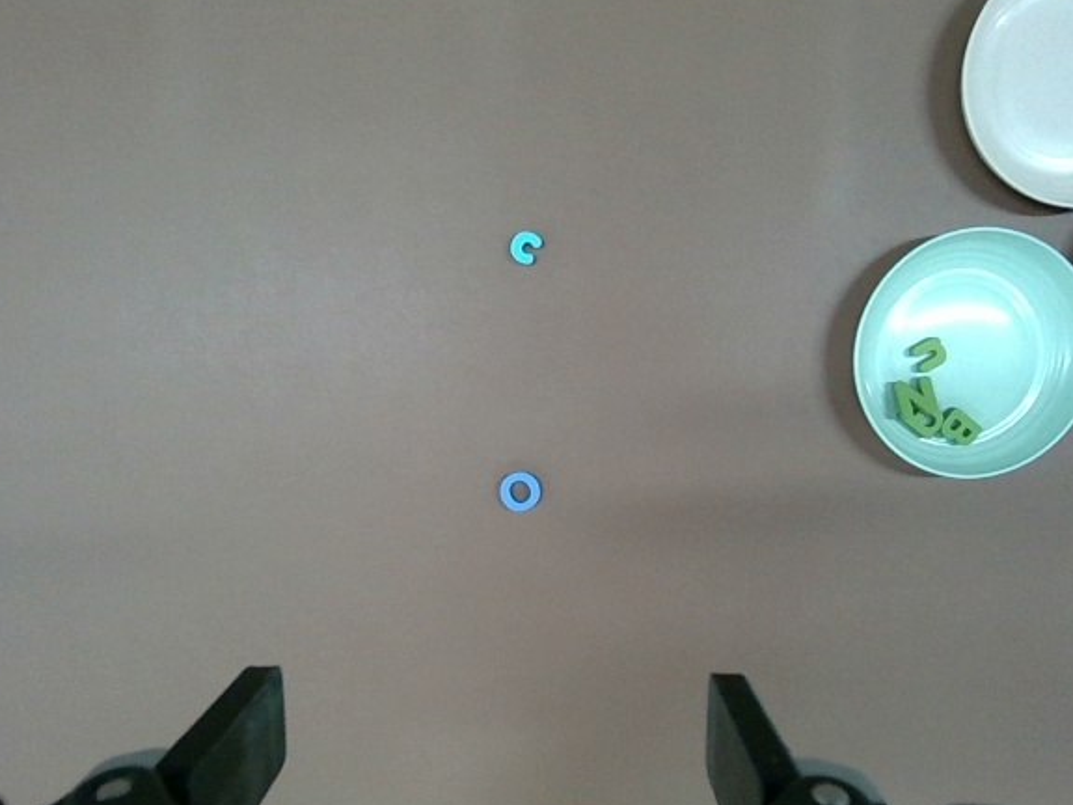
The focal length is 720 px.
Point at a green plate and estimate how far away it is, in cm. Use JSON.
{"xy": [986, 297], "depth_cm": 58.4}
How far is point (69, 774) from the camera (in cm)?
62.2
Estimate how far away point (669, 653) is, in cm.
61.9
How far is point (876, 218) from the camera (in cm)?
57.9
